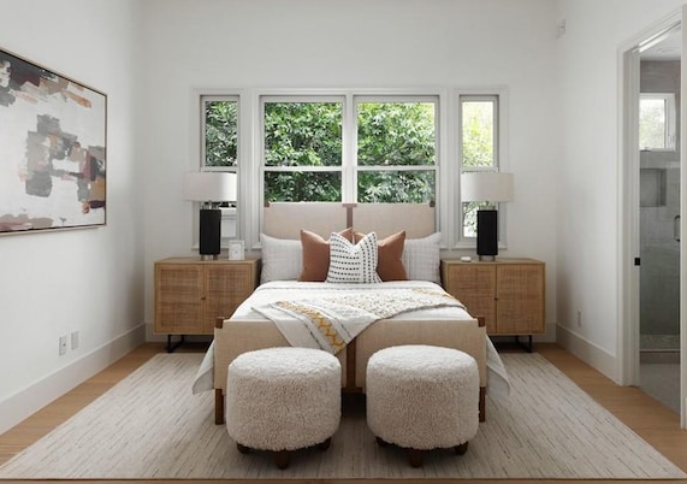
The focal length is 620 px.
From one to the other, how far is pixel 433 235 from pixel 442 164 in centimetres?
69

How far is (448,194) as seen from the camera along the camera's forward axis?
18.1ft

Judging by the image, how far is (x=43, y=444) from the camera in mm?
3012

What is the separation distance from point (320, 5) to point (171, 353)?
3226mm

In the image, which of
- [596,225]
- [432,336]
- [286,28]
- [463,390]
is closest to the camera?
[463,390]

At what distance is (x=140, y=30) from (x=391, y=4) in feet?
7.22

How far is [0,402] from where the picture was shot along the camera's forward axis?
317 cm

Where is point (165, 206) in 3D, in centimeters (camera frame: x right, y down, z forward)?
(-157, -31, 547)

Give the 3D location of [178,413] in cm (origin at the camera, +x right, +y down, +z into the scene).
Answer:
(-93, 96, 350)

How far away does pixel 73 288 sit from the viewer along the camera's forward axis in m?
4.05

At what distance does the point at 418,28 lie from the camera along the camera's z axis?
5450 mm

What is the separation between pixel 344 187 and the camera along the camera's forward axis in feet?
18.2

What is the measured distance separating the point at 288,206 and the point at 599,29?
278 cm

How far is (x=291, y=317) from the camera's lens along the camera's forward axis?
3.45 m

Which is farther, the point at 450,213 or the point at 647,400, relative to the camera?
the point at 450,213

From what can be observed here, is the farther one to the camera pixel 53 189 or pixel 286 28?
pixel 286 28

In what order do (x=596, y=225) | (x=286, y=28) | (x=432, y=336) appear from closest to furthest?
(x=432, y=336), (x=596, y=225), (x=286, y=28)

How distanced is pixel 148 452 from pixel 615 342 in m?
3.06

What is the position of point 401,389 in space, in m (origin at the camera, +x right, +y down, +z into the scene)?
(0.25, 0.65, 2.76)

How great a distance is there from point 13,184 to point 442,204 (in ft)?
11.4

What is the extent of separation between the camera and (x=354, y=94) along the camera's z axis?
18.0 feet

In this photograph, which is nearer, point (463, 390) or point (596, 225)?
point (463, 390)

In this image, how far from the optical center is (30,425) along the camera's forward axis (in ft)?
10.8
